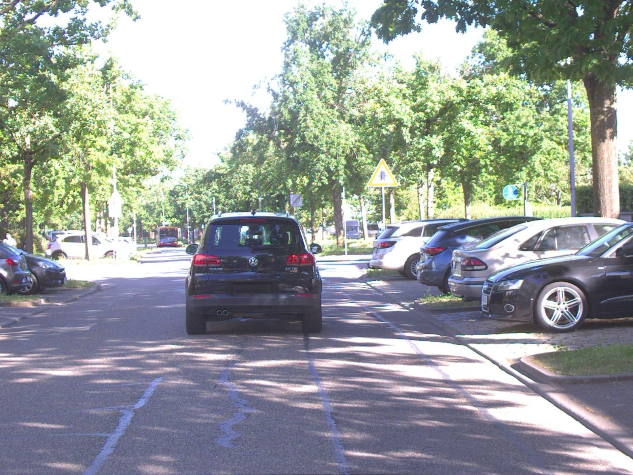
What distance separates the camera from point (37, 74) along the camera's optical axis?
33.9 m

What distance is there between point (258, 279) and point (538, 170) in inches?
1553

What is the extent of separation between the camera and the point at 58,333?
2037 centimetres

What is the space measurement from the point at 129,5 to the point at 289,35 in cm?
3329

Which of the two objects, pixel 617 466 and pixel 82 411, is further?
pixel 82 411

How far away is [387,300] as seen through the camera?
85.2 feet

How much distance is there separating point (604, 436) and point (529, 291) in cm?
739

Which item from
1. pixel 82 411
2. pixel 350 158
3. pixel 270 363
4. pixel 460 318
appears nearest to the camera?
pixel 82 411

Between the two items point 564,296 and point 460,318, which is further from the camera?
point 460,318

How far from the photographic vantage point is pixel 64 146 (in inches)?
1414

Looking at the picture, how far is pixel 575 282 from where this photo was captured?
17.4 m

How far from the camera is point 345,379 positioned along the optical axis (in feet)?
43.1

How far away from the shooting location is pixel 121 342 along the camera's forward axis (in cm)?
1790

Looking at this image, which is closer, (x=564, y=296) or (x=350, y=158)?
(x=564, y=296)

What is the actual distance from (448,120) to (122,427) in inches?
1137

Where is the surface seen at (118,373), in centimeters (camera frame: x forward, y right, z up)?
(1416, -207, -141)

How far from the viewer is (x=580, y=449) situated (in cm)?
913

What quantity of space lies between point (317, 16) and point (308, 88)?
149 inches

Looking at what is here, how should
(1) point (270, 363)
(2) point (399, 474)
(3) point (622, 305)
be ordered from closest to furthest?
(2) point (399, 474) < (1) point (270, 363) < (3) point (622, 305)

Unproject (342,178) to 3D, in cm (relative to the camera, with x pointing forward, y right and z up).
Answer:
(6577, 128, 282)

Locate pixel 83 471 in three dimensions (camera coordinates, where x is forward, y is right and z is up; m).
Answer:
(8.49, -1.46, -1.46)

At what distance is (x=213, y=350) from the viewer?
52.8ft

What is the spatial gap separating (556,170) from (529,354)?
140ft
